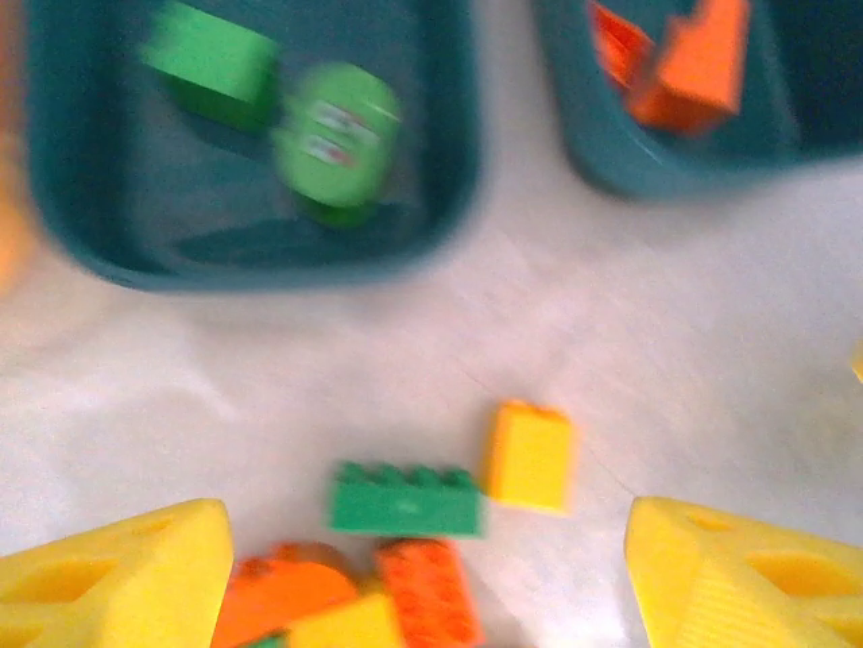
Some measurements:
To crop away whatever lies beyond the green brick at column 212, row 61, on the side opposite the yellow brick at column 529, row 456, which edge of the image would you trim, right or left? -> Left.
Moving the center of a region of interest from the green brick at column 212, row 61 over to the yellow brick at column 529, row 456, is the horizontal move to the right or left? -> Right.
